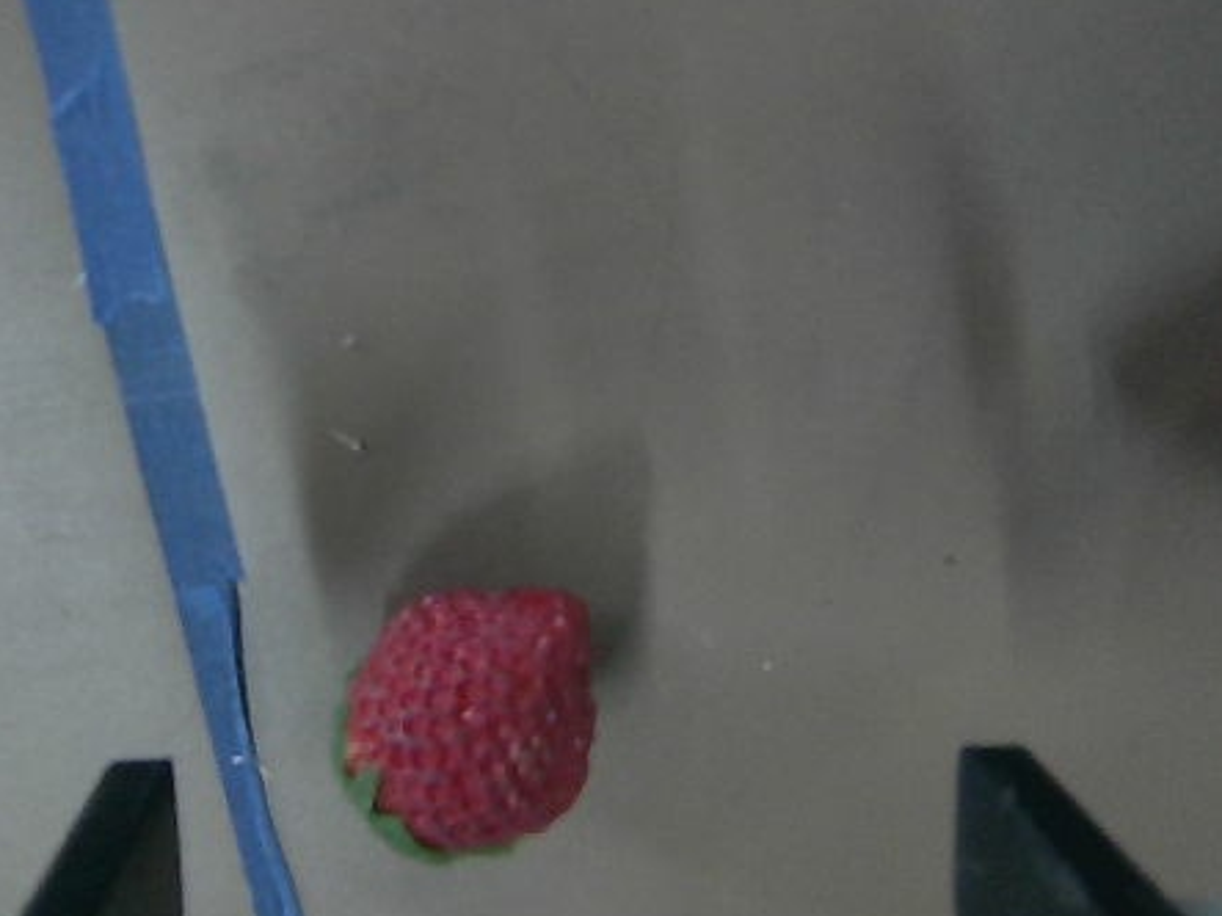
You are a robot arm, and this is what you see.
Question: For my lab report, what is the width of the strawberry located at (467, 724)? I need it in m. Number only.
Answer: 0.031

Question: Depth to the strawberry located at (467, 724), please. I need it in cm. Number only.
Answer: 15.0

